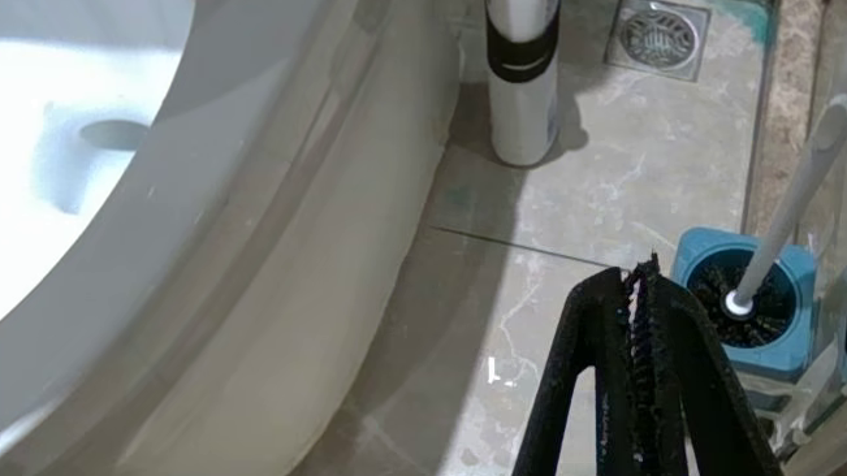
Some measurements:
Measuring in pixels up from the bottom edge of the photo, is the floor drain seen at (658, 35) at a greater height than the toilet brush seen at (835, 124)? Yes.
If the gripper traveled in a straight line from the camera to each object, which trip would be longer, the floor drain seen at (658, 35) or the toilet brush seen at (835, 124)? The floor drain.
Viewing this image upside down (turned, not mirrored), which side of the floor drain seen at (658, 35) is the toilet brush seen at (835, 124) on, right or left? Left.
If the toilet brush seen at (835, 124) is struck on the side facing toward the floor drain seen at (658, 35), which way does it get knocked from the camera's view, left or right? Right.
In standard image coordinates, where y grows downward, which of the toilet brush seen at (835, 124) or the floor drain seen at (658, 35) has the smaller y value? The floor drain.
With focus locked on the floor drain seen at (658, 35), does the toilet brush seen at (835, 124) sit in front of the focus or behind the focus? In front of the focus.
